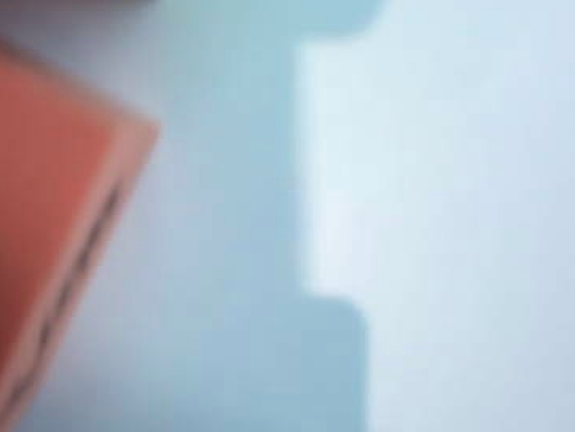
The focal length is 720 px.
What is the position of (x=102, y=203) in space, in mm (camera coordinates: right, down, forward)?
(-21, -1, 81)

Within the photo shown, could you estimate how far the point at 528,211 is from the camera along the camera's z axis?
0.410 feet

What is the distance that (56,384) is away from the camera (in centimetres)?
12.0

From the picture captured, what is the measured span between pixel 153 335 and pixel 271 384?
0.073 feet

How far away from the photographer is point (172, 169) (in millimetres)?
118

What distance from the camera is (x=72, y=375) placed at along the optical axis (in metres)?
0.12

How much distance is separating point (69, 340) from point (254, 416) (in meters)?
0.04

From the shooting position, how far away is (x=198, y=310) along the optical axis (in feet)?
0.40

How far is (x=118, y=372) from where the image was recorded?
0.398ft

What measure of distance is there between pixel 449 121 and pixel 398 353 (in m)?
0.04

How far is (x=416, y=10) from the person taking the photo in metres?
0.12

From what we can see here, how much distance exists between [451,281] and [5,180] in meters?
0.08

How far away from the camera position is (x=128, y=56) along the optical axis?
114 mm

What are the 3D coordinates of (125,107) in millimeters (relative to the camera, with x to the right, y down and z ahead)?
(-26, -18, 116)

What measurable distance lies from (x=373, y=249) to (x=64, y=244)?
6.6 centimetres

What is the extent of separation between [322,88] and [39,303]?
6.5 centimetres

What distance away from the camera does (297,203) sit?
0.12 m

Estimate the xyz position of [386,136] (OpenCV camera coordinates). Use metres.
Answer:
(0.016, -0.013, 0.121)
